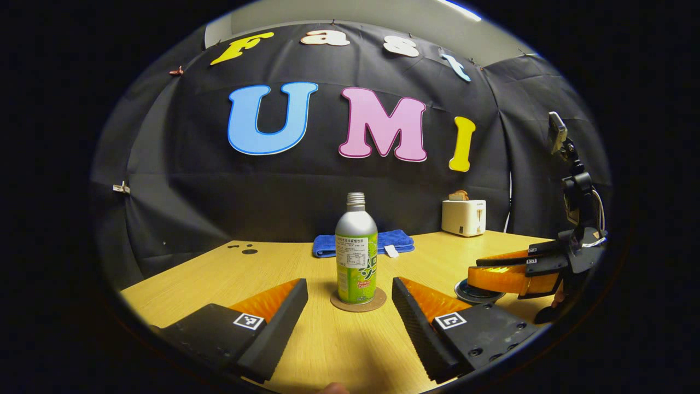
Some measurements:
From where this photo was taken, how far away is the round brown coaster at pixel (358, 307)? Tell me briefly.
Around 237 millimetres.
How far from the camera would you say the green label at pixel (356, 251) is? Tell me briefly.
Around 238 millimetres.
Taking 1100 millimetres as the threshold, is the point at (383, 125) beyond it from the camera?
no
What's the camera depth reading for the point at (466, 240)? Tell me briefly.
It's 543 millimetres away.
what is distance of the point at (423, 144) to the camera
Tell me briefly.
About 629 millimetres from the camera.
